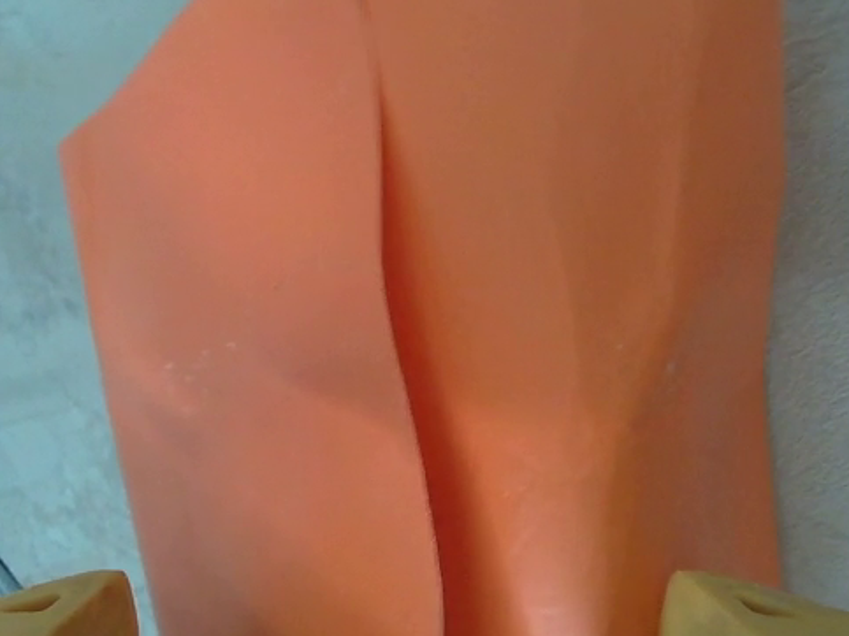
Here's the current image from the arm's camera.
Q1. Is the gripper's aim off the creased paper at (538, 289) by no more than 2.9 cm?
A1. No.

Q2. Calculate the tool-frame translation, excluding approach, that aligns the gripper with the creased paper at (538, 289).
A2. Right by 1.9 cm, then up by 3.8 cm.

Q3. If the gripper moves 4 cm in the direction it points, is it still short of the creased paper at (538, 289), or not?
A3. No.

